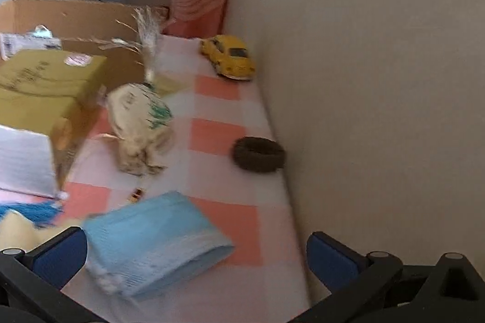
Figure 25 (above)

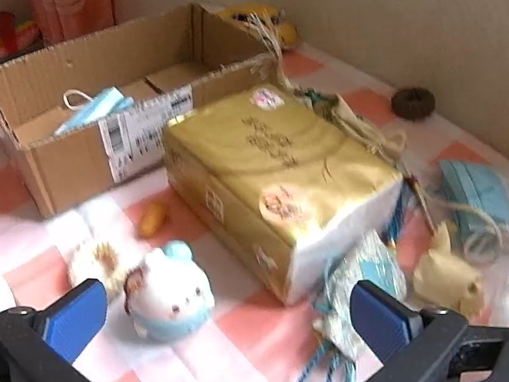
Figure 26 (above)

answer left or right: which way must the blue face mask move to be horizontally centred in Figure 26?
left
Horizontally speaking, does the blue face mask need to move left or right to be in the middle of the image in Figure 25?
right
